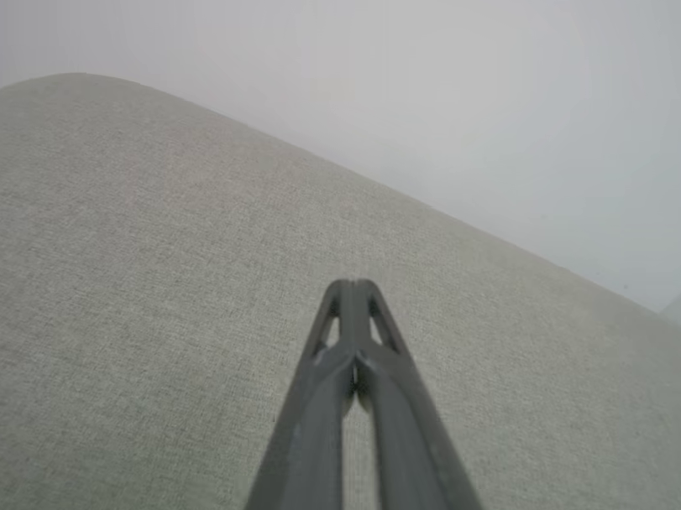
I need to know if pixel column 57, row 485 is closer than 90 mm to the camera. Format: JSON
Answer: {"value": false}
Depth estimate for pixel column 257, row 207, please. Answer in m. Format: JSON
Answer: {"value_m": 0.327}
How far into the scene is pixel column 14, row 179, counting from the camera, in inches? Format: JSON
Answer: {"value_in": 10.3}
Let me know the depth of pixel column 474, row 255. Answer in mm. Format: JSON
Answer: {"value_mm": 413}
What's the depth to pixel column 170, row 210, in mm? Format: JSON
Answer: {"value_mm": 288}
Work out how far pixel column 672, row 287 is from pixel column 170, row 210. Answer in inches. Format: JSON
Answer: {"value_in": 34.6}
